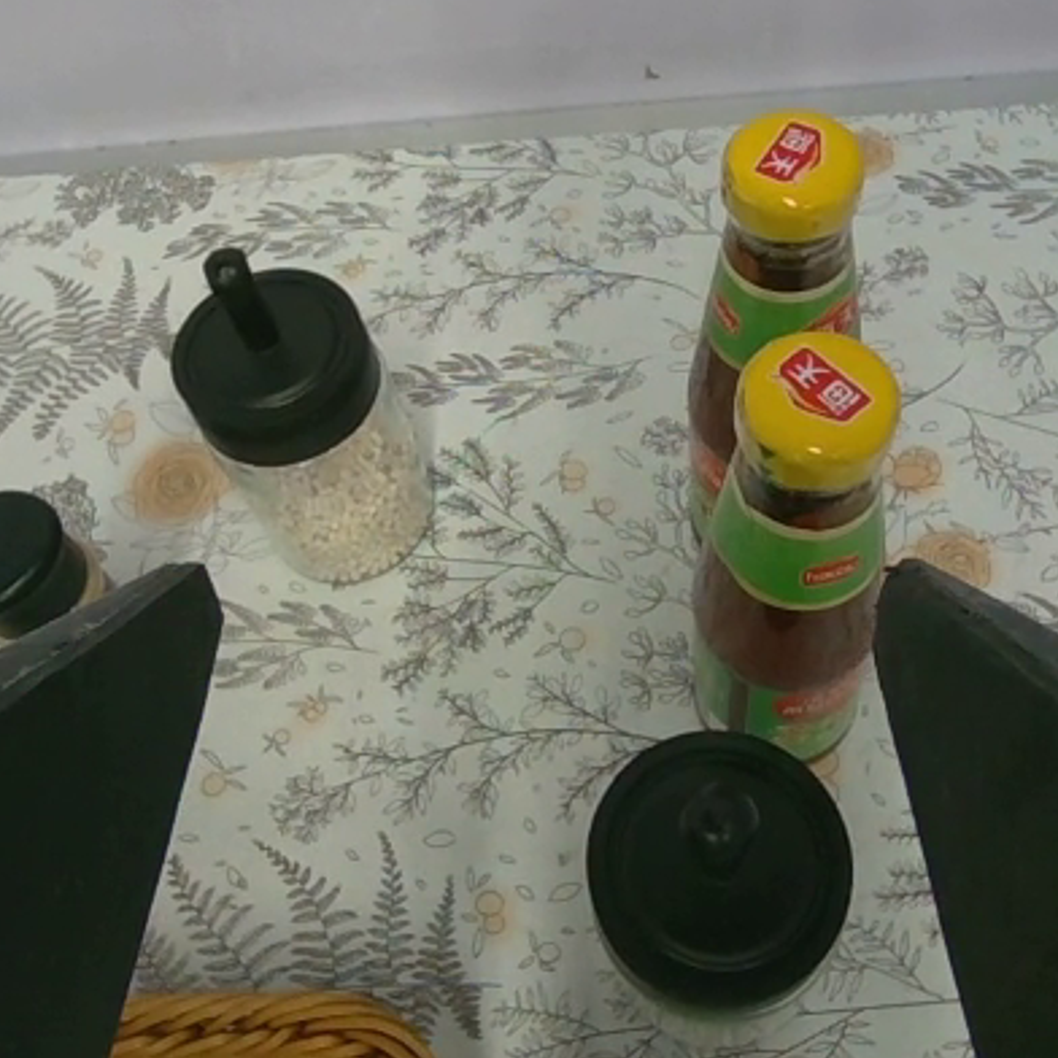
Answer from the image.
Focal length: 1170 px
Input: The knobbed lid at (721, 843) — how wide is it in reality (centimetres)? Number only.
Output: 6.0
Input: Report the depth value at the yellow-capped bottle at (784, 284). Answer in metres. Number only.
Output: 0.289
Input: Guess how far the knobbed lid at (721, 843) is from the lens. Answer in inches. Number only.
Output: 10.4
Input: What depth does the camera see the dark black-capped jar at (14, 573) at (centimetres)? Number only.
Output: 33.7
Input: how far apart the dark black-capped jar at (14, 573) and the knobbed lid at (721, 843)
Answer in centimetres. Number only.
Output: 21.4
